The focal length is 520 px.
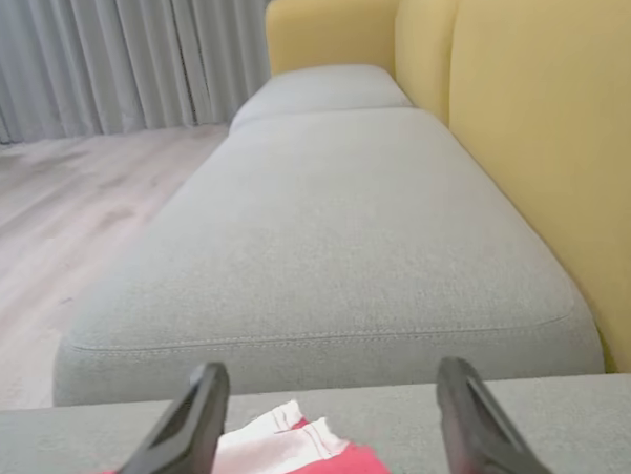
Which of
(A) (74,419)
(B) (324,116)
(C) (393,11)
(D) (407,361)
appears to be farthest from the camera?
(C) (393,11)

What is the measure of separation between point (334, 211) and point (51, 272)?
117.9cm

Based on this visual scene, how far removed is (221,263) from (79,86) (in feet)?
11.140

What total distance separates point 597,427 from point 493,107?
76.5cm

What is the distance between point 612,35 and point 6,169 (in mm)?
3069

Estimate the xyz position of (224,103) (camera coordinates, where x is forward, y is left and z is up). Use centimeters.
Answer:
(352.6, 58.2, 83.3)

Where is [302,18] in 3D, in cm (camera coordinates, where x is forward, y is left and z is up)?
(259.5, 5.6, 98.7)

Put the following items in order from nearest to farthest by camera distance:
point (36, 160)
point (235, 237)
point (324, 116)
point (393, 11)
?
point (235, 237)
point (324, 116)
point (393, 11)
point (36, 160)

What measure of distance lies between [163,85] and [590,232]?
3331 mm

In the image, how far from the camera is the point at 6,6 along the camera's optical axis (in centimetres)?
337.8

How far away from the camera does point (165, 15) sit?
336.8 cm

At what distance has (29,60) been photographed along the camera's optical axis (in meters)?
3.474

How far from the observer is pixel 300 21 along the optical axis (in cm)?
260.6

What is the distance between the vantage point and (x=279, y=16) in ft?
8.616

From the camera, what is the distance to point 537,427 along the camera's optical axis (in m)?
0.296

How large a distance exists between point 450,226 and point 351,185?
194 millimetres

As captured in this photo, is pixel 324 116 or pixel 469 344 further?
pixel 324 116

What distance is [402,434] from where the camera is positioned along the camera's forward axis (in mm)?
296

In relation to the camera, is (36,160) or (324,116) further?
(36,160)

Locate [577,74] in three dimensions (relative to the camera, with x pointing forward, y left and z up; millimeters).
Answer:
(620, -298, 183)

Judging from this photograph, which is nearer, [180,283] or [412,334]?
[412,334]

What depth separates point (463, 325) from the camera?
0.476 metres

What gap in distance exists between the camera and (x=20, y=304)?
1364mm
